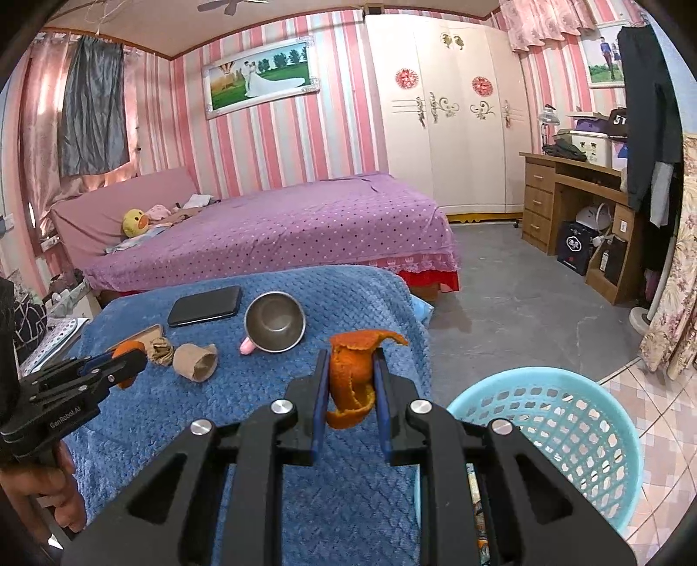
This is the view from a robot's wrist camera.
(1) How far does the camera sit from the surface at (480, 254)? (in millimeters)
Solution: 1702 mm
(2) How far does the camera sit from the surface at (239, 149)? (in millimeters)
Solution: 2536 mm
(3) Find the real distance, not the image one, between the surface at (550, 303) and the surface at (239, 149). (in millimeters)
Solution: 3125 mm
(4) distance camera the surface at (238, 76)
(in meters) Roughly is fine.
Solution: 2.10 m
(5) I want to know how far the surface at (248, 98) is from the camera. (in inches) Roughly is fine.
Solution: 89 in
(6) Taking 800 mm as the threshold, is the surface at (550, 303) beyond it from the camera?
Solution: yes
